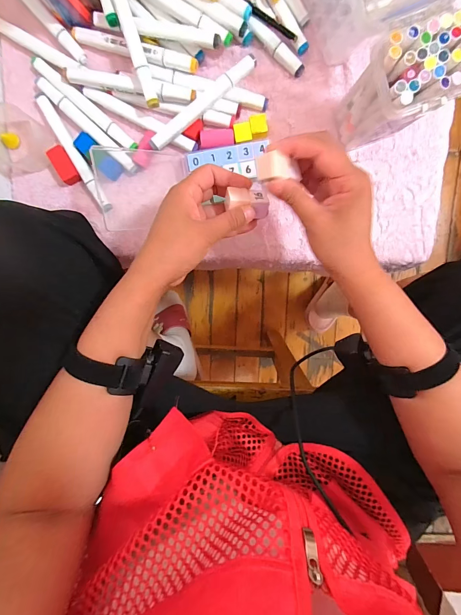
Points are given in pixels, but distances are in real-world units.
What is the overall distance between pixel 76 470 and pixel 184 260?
8.15 inches

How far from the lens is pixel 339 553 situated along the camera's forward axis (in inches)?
8.44

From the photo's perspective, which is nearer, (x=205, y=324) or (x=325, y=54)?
(x=325, y=54)

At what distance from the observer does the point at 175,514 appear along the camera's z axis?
0.255m

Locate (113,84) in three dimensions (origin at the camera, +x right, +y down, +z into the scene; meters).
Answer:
(-0.137, -0.261, 0.363)

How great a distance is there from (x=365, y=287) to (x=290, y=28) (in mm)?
318

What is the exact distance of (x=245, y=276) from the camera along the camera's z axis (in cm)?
89.8

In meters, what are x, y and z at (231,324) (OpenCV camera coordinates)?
(0.003, 0.051, 0.923)

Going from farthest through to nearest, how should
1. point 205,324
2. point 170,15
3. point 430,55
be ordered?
point 205,324
point 170,15
point 430,55

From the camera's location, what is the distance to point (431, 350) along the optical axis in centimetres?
28.6

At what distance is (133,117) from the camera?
37.3cm

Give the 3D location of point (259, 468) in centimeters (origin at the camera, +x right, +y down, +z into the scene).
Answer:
(3.6, 19.5, 37.5)

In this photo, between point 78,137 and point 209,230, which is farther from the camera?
point 78,137

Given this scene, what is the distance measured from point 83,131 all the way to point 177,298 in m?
0.421

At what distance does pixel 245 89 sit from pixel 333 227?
0.229 meters

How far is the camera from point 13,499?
0.814ft

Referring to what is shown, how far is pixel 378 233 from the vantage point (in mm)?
403

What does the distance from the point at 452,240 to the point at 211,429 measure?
0.874 m

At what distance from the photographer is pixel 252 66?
35.5 centimetres

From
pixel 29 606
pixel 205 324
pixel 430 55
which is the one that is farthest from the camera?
pixel 205 324

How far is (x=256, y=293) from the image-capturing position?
0.908 m

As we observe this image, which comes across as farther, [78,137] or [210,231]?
[78,137]
